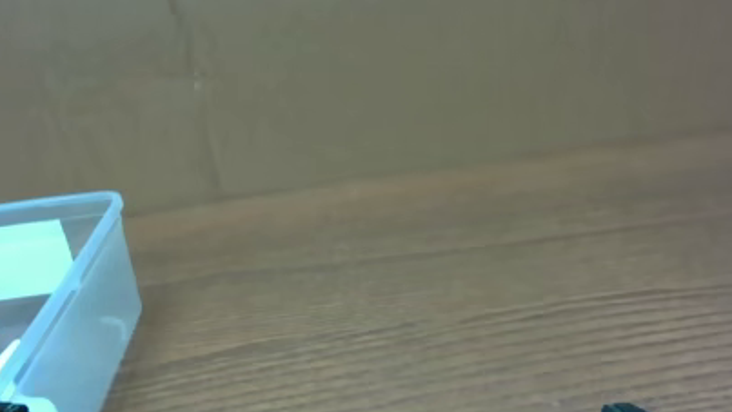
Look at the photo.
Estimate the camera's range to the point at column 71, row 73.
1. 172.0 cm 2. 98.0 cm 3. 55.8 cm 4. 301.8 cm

3

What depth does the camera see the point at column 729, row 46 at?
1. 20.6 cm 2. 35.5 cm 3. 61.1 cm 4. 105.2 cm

3

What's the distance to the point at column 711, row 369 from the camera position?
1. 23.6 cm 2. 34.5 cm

2

